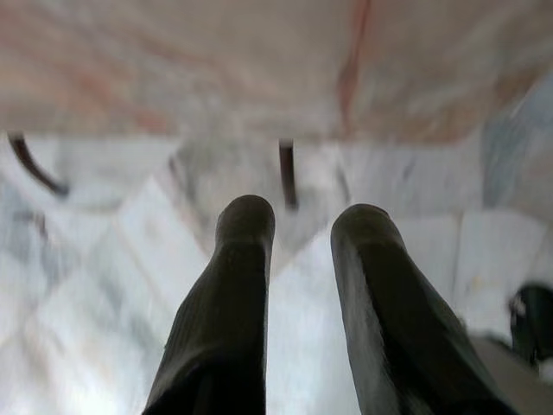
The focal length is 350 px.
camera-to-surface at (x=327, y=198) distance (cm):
67.7
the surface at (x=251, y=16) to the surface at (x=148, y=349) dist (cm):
65.5
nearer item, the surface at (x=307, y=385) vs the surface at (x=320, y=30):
surface at (x=320, y=30)
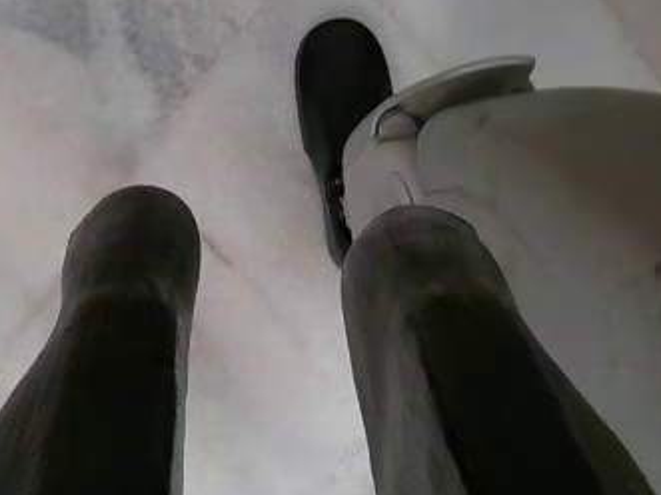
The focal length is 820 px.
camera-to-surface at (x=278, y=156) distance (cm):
62.1
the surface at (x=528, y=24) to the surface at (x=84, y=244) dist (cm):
58.2
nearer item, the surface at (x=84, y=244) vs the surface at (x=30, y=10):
surface at (x=84, y=244)
